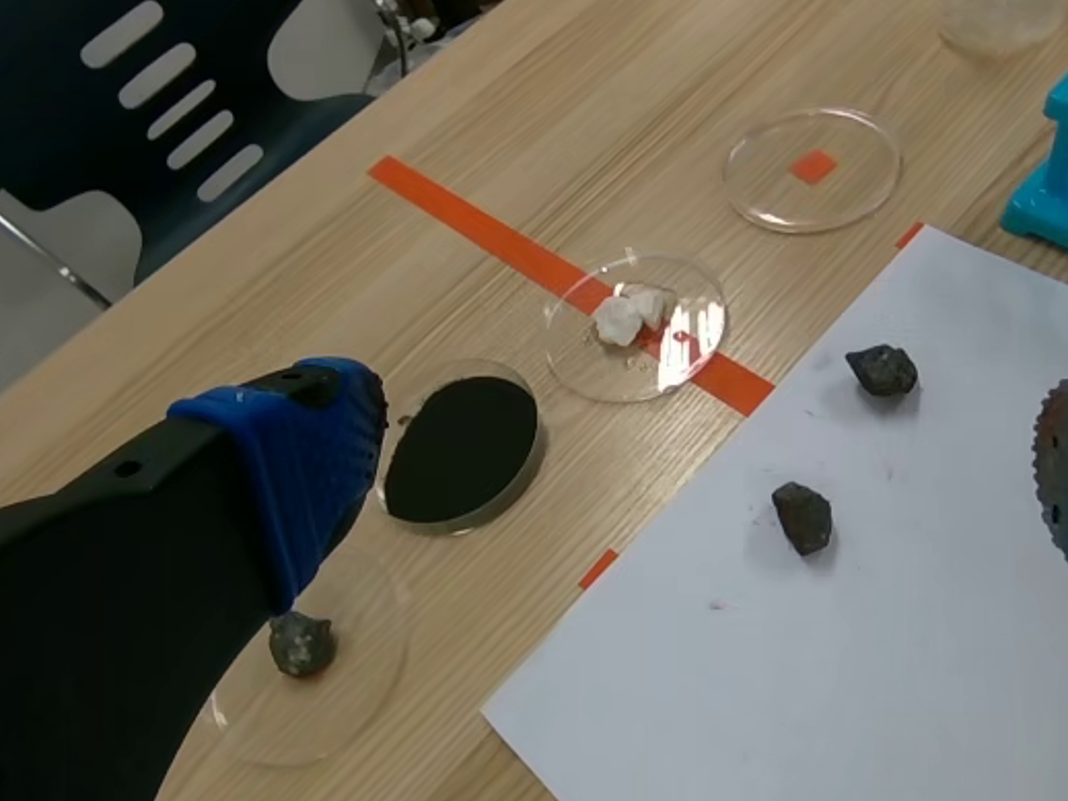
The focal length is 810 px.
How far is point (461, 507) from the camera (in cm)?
35.9
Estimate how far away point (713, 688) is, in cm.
29.4
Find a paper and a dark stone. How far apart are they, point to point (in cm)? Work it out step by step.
Paper: pixel (920, 707), depth ≈ 27.4 cm
Dark stone: pixel (301, 643), depth ≈ 32.6 cm
Difference in the image plane ≈ 23.2 cm
Depth difference = 32.6 − 27.4 = 5.2 cm
Distance = √(difference in the image plane² + depth difference²) = √(23.2² + 5.2²) = 23.8 cm
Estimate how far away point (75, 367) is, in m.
0.49
